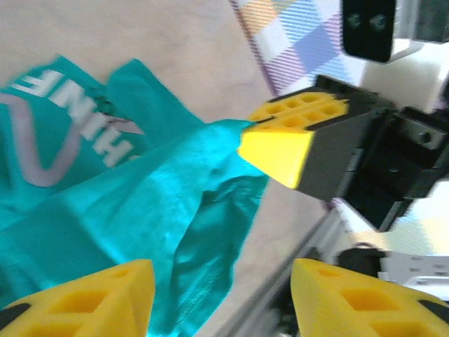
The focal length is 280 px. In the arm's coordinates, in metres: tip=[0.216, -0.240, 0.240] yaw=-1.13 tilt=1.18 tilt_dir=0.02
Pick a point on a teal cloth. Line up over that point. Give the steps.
Teal cloth: pixel (177, 203)
Going straight down, the gripper lands at: (35, 313)
Offset right in the picture ≈ 0.008 m
Offset up in the picture ≈ 0.043 m
Picture right, in the arm's axes = (cos(yaw), sin(yaw)) = (cos(-1.13), sin(-1.13)) = (0.427, -0.904)
Picture up, in the arm's axes = (-sin(yaw), cos(yaw)) = (0.904, 0.427)
Move = offset right × picture right + offset up × picture up = 0.008 × (0.427, -0.904) + 0.043 × (0.904, 0.427) = (0.042, 0.011) m
Goal = tip + move = (0.216, -0.240) + (0.042, 0.011) = (0.258, -0.229) m
Distance to move = √(0.042² + 0.011²) = 0.043 m
Already lined up (within 0.02 m)? 0.043 ≥ 0.02, so no
